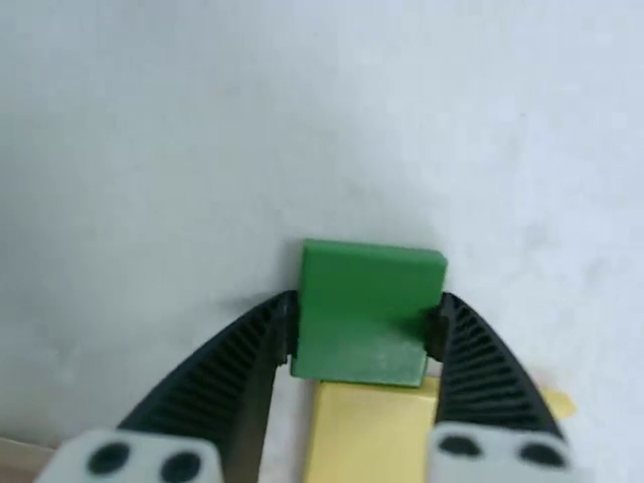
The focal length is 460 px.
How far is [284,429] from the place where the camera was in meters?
0.15

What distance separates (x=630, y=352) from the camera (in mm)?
140

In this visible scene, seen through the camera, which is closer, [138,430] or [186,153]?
[138,430]

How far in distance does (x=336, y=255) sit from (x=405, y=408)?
0.179 ft

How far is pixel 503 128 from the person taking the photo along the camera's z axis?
12.6cm

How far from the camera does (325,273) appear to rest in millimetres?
123

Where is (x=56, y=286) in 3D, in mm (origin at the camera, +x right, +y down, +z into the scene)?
(-76, 15, 134)

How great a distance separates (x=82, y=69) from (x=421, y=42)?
8.9cm

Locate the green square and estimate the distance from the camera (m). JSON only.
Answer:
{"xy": [370, 311], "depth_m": 0.126}

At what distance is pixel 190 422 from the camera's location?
8.4 cm

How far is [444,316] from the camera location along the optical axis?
0.380 feet

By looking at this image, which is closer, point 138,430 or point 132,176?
point 138,430

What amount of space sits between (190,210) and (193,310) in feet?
0.10

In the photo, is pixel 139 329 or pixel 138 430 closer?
pixel 138 430

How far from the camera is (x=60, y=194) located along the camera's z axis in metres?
0.13

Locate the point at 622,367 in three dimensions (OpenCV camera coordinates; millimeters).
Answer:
(94, 41, 141)

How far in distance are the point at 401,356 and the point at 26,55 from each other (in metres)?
0.13

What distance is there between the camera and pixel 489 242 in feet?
0.44
